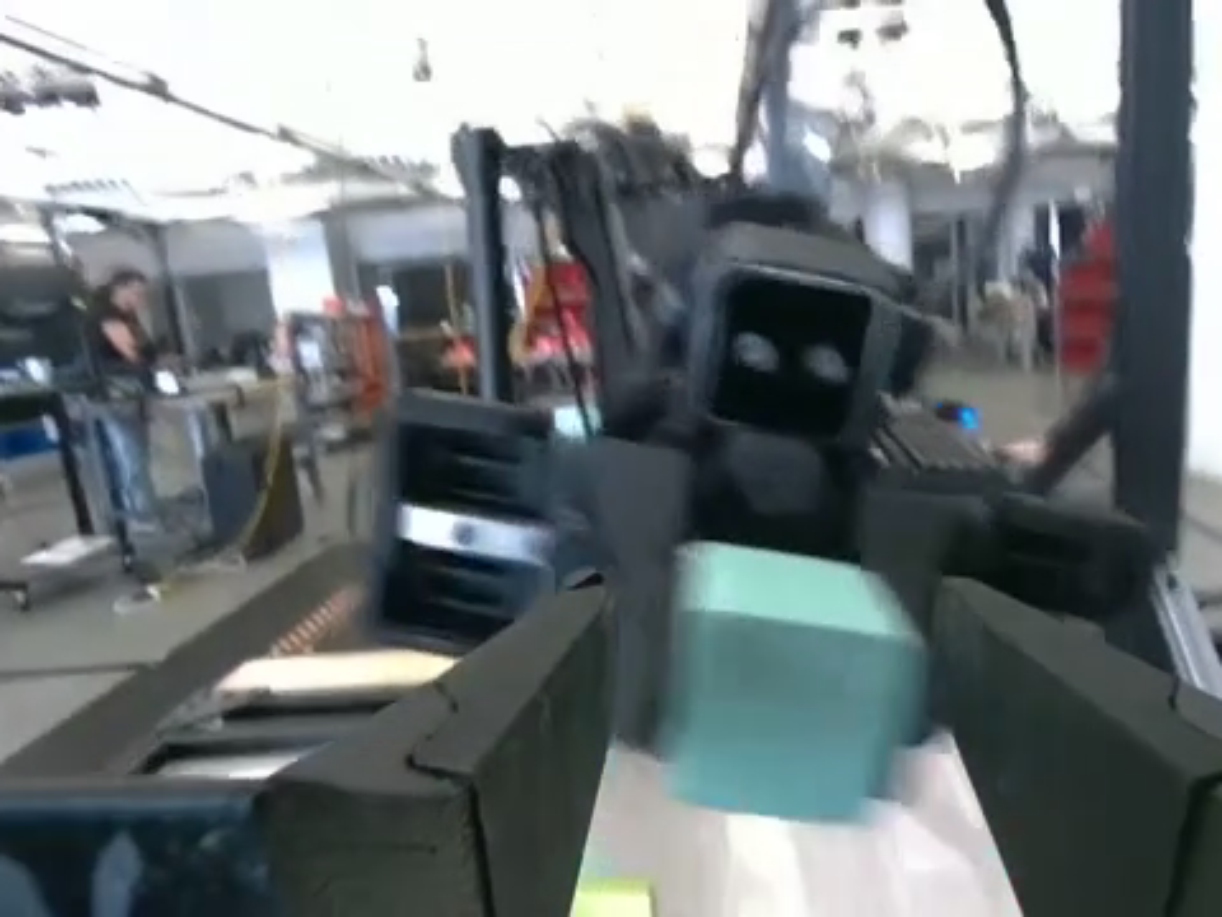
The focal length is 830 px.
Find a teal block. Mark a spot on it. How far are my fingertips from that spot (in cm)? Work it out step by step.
Where the fingertips would meet: at (781, 610), depth ≈ 11.0 cm
Teal block: at (787, 683), depth ≈ 11.9 cm
Forward = object depth - fingertip depth = 11.9 - 11.0 = 0.9 cm
Right of the fingertips ≈ 0.2 cm
Down from the fingertips ≈ 1.2 cm
Straight-line distance = √(forward² + right² + down²) = √(0.9² + 0.2² + 1.2²) = 1.5 cm
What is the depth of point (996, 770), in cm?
9.0
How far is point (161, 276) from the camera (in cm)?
454.6
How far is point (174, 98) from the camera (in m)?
4.169
